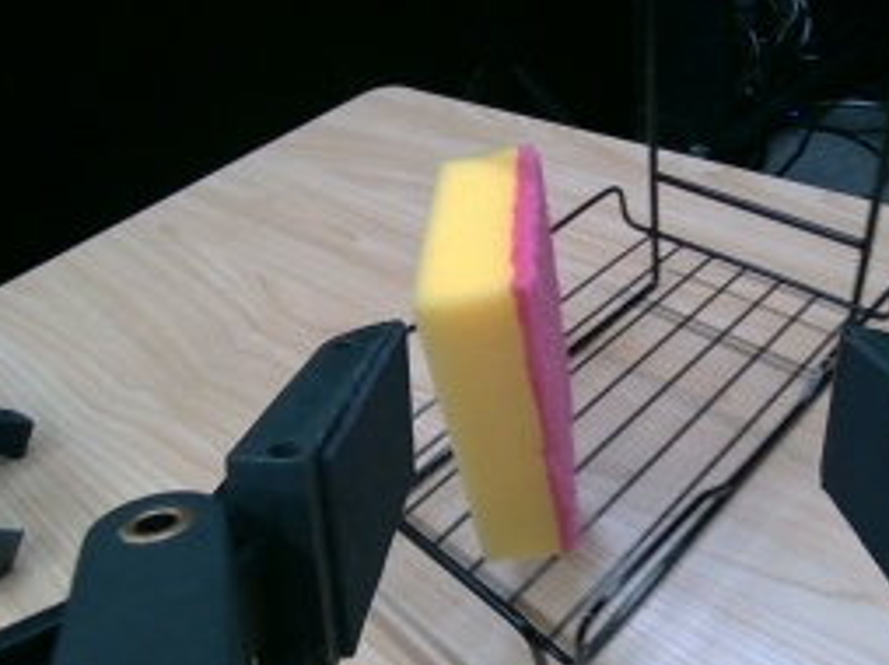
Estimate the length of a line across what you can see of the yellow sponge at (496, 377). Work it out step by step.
Physical size ≈ 12.4 cm
Endpoints: (467, 160), (522, 563)
Size in the image = √((522 − 467)² + (563 − 160)²) = 407 px
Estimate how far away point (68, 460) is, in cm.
36.1
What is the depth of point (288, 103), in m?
1.012
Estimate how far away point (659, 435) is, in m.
0.323
